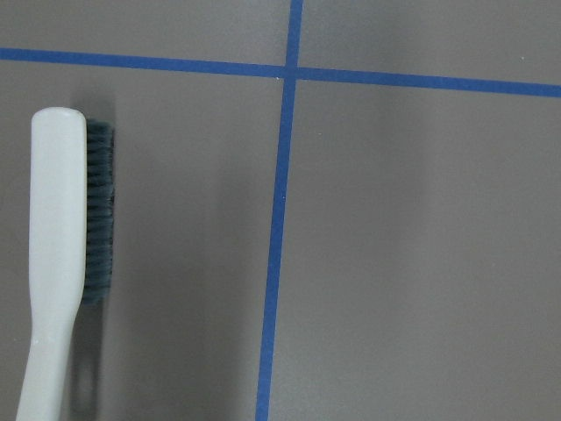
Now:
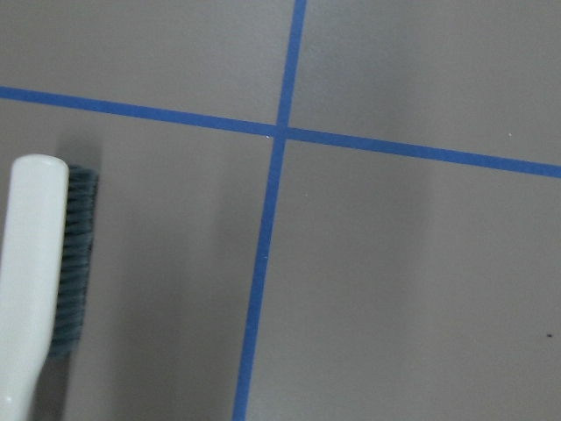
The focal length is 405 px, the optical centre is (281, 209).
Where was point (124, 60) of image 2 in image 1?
[130, 12]
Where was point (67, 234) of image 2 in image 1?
[89, 185]
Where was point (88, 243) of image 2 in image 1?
[110, 194]
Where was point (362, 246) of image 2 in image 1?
[378, 180]
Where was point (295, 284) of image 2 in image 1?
[314, 222]
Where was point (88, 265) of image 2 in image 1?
[112, 216]
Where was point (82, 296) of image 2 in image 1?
[109, 245]
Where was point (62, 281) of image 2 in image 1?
[89, 230]
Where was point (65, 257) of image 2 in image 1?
[89, 207]
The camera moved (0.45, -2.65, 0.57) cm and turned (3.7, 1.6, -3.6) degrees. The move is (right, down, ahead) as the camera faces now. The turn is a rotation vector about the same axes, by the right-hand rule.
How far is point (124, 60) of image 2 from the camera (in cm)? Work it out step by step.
In image 1: (130, 12)
Lens distortion: small
With the camera's turn undone = (130, 12) rotated by (-3.7, -1.6, 3.6) degrees = (133, 32)
Disparity in y = 32 − 60 = -28 px
Pixels from centre = 32 − 209 = -177 px
Depth = (focal length × move down − pixels from centre × move ahead) ÷ disparity = (405 × (-2.65) − (-177) × 0.57) ÷ (-28) = (-1073.25 − (-100.89)) ÷ (-28) = -972.36 ÷ (-28) = 34.7 cm
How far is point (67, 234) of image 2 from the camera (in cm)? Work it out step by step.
In image 1: (89, 185)
Lens distortion: small
With the camera's turn undone = (89, 185) rotated by (-3.7, -1.6, 3.6) degrees = (77, 199)
Disparity in y = 199 − 234 = -35 px
Pixels from centre = 199 − 209 = -10 px
Depth = (focal length × move down − pixels from centre × move ahead) ÷ disparity = (405 × (-2.65) − (-10) × 0.57) ÷ (-35) = (-1073.25 − (-5.7)) ÷ (-35) = -1067.55 ÷ (-35) = 30.5 cm
